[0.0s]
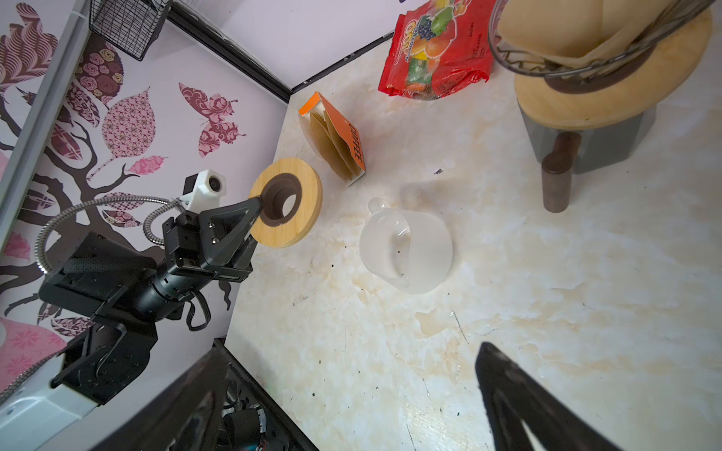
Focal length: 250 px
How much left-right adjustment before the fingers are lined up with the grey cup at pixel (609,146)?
Right: 22.3 centimetres.
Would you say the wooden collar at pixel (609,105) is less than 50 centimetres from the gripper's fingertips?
Yes.
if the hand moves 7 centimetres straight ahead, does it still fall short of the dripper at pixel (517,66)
Yes.
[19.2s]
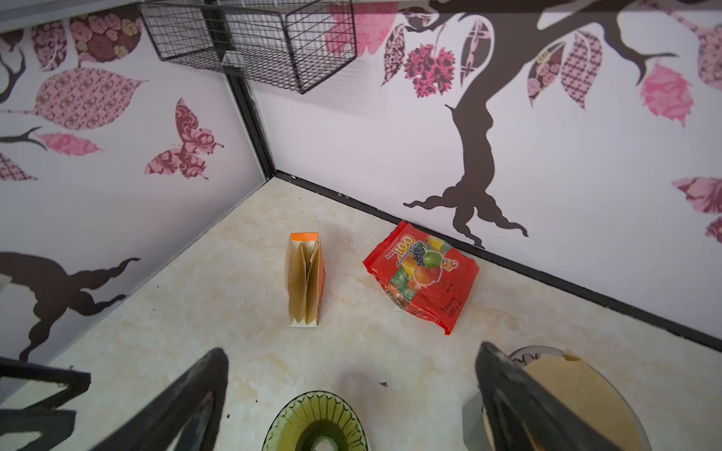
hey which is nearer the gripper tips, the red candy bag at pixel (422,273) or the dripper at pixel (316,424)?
The dripper.
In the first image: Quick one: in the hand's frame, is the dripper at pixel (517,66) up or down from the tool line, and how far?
Up: 9.4 centimetres.
